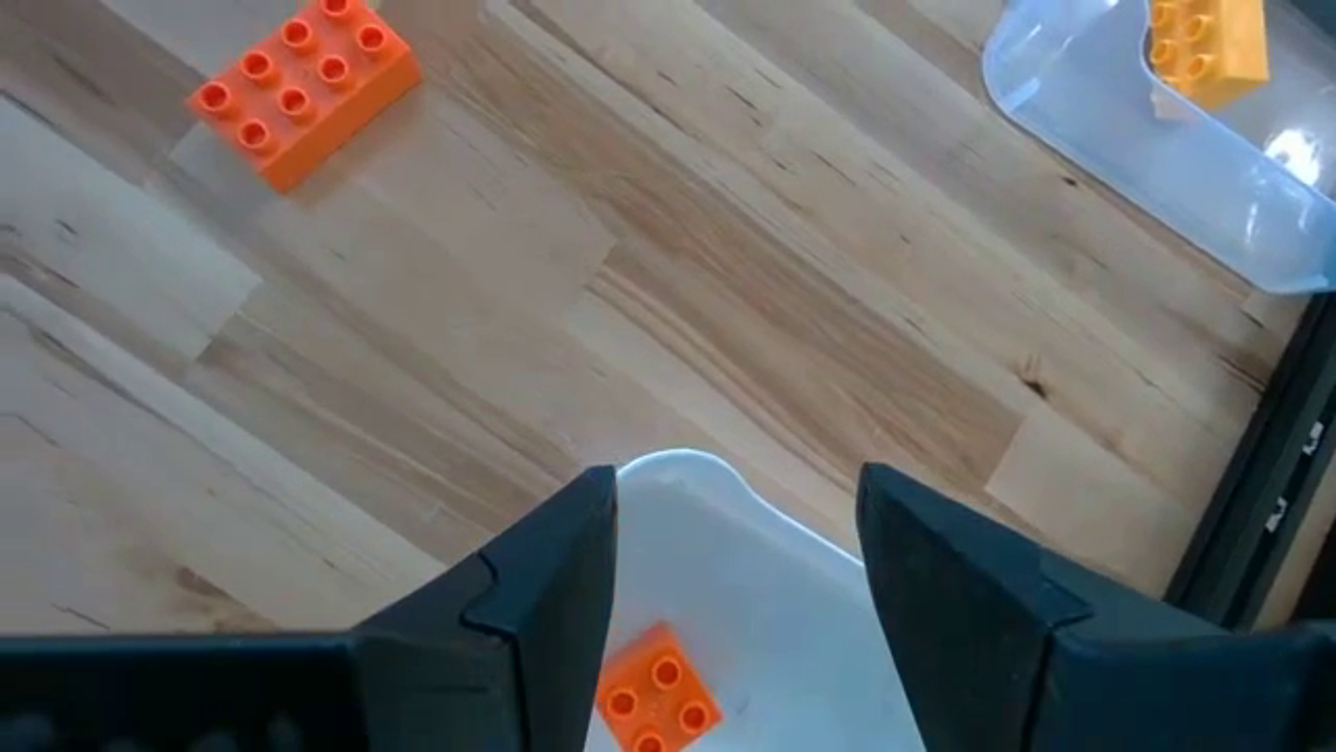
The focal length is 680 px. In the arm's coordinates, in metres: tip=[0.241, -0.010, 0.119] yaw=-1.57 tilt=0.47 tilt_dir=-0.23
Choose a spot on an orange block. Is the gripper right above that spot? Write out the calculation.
Orange block: at (284, 105)
Going straight down, the gripper lands at: (666, 470)
Offset right in the image ≈ -0.124 m
Offset up in the image ≈ 0.115 m
Image right, in the arm's axes = (cos(yaw), sin(yaw)) = (cos(-1.57), sin(-1.57)) = (0.001, -1.000)
Image up, in the arm's axes = (-sin(yaw), cos(yaw)) = (1.000, 0.001)
Move = offset right · image right + offset up · image up = -0.124 · (0.001, -1.000) + 0.115 · (1.000, 0.001) = (0.115, 0.124) m
Goal = tip + move = (0.241, -0.010) + (0.115, 0.124) = (0.356, 0.114) m
Distance to move = √(0.115² + 0.124²) = 0.169 m
Lined up (within 0.02 m)? 0.169 ≥ 0.02, so no
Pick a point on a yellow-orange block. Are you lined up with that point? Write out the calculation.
Yellow-orange block: at (1190, 44)
Going straight down, the gripper lands at: (666, 470)
Offset right in the image ≈ 0.207 m
Offset up in the image ≈ 0.169 m
Image right, in the arm's axes = (cos(yaw), sin(yaw)) = (cos(-1.57), sin(-1.57)) = (0.001, -1.000)
Image up, in the arm's axes = (-sin(yaw), cos(yaw)) = (1.000, 0.001)
Move = offset right · image right + offset up · image up = 0.207 · (0.001, -1.000) + 0.169 · (1.000, 0.001) = (0.169, -0.207) m
Goal = tip + move = (0.241, -0.010) + (0.169, -0.207) = (0.410, -0.217) m
Distance to move = √(0.169² + (-0.207)²) = 0.267 m
Lined up (within 0.02 m)? 0.267 ≥ 0.02, so no
